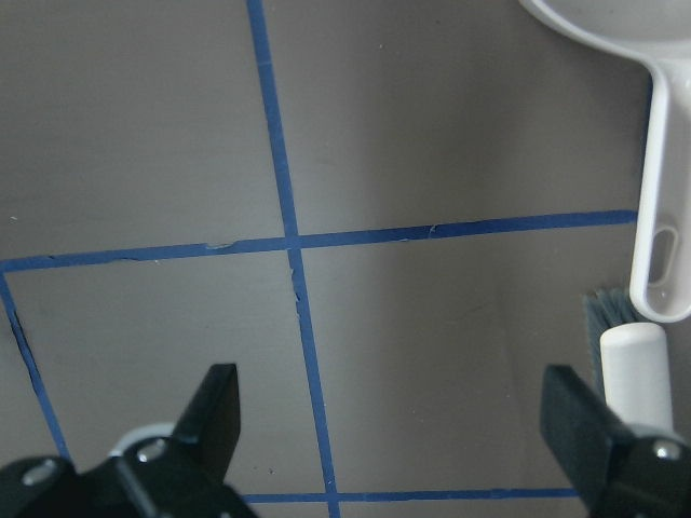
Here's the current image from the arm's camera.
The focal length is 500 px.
<question>Depth check: which is nearer the camera, pixel column 50, row 76 or pixel column 576, row 479?</question>
<answer>pixel column 576, row 479</answer>
<question>Is pixel column 253, row 346 at a shallower depth than the dustpan handle at column 665, row 194?</question>
<answer>no</answer>
<question>Estimate the distance from the camera to pixel column 446, row 494.</question>
<answer>about 399 millimetres</answer>
<question>In this picture, how far from the camera is pixel column 77, row 435?</question>
<answer>about 414 millimetres</answer>
